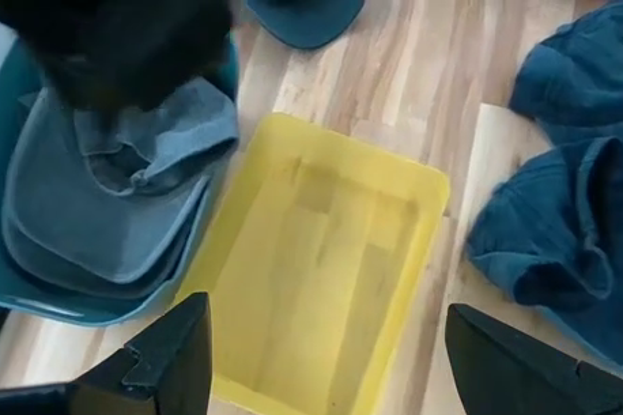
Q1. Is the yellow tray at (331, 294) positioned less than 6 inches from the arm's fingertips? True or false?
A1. False.

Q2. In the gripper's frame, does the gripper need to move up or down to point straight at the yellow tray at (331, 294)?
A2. Down.

